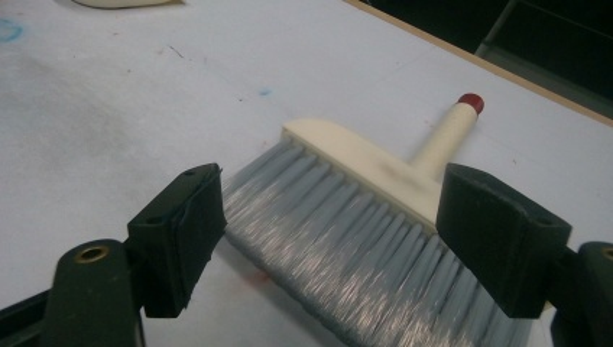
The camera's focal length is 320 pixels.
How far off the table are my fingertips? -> 2.2 inches
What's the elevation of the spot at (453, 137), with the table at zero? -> 0.8 inches
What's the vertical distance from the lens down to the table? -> 5.4 inches
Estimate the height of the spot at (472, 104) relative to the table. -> 0.9 inches
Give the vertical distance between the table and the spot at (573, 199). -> 0.0 inches
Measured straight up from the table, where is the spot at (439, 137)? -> 0.7 inches
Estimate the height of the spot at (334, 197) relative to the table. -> 0.6 inches
